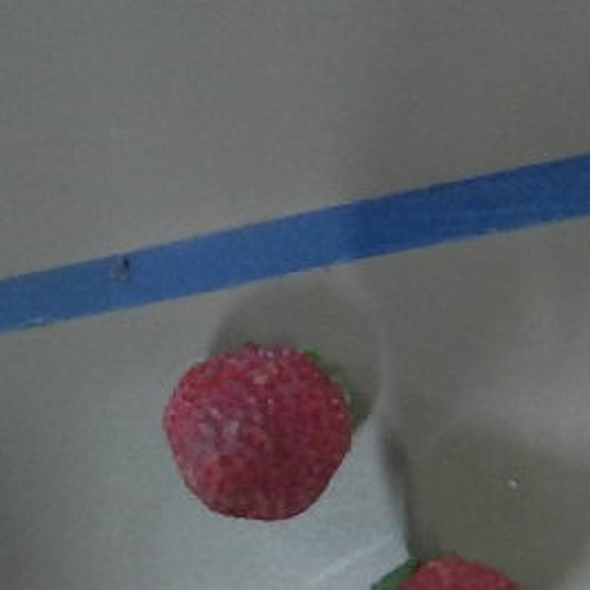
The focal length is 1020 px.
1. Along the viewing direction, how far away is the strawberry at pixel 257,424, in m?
0.162
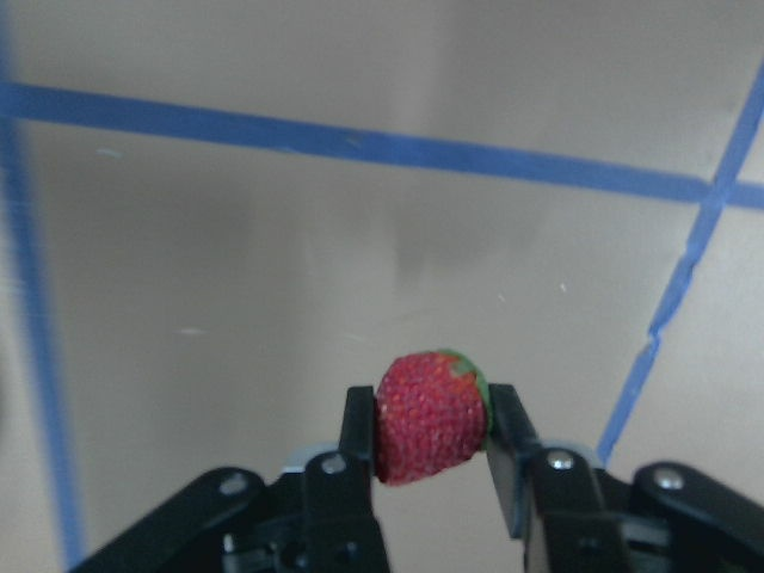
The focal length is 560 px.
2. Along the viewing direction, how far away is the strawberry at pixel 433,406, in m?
0.134
